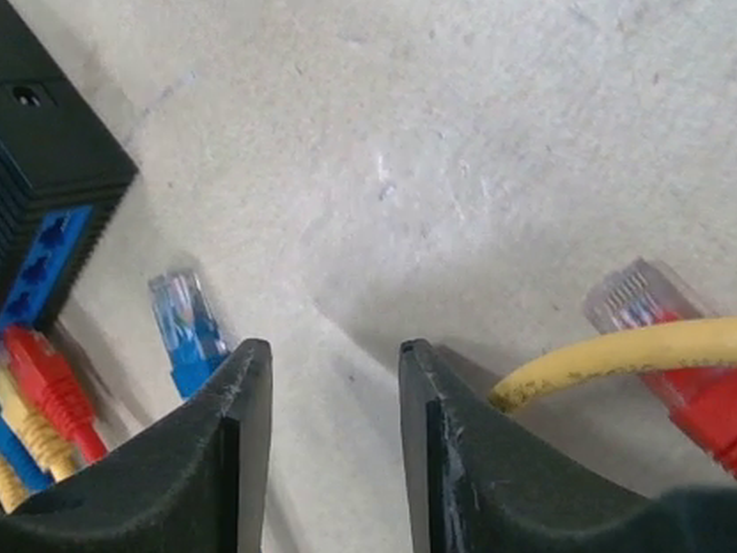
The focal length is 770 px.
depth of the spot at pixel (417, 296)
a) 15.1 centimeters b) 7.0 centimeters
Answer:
a)
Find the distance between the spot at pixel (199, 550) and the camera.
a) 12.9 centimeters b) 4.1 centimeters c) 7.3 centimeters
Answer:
c)
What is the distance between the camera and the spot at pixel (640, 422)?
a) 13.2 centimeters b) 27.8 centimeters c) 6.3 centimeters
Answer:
a)
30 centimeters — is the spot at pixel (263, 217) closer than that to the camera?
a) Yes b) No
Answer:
a)
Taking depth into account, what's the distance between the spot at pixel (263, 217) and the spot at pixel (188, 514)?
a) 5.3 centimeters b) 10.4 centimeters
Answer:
b)
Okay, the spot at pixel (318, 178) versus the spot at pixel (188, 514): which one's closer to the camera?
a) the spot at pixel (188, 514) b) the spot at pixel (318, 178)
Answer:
a)
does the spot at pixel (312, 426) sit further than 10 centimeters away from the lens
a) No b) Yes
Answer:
b)
